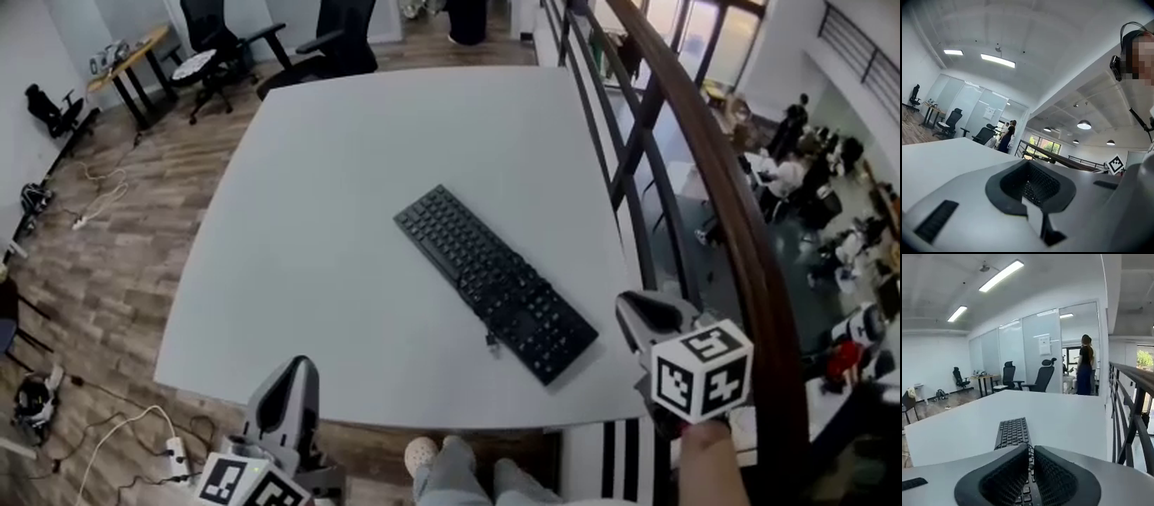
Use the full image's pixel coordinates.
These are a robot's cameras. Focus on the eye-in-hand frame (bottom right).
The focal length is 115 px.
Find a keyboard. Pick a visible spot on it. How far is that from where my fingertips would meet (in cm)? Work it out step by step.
Where the fingertips would meet: at (1023, 443), depth ≈ 10.7 cm
Keyboard: at (1011, 433), depth ≈ 43.8 cm
Forward = object depth - fingertip depth = 43.8 - 10.7 = 33.1 cm
Right of the fingertips ≈ -6.9 cm
Down from the fingertips ≈ 12.0 cm
Distance = √(forward² + right² + down²) = √(33.1² + (-6.9)² + 12.0²) = 35.9 cm
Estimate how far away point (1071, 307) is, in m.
2.411
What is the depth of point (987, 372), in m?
4.577
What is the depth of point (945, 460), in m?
0.313
